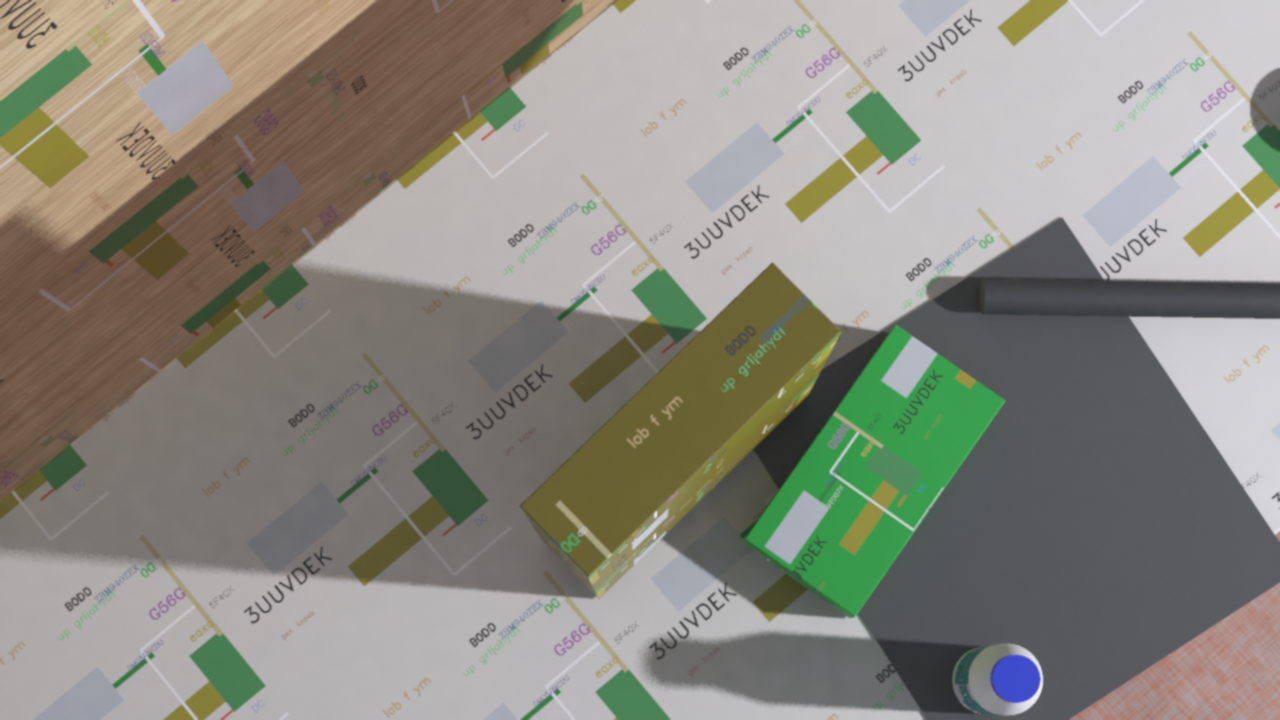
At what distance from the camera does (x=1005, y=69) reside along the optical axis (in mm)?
1768

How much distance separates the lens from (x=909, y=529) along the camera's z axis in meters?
1.68

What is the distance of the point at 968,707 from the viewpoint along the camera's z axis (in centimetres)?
169.4

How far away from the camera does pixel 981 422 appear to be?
169.2 centimetres

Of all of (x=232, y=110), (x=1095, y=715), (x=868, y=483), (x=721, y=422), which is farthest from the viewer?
(x=1095, y=715)

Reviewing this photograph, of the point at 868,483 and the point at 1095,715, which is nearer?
the point at 868,483

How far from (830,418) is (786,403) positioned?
0.361 ft

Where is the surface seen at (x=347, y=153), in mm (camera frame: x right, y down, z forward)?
(-256, -181, 2194)

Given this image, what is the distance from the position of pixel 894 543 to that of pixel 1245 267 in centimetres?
32.1

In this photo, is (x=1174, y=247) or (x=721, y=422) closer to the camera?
(x=721, y=422)

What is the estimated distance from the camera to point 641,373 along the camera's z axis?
5.707 ft

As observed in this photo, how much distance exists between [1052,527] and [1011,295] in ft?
0.53

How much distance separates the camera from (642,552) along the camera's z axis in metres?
1.67

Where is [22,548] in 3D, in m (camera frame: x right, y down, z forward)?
(-0.425, 0.130, 1.724)

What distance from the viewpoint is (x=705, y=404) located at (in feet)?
4.67

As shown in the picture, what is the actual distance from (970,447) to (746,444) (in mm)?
175

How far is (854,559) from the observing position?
168.0cm
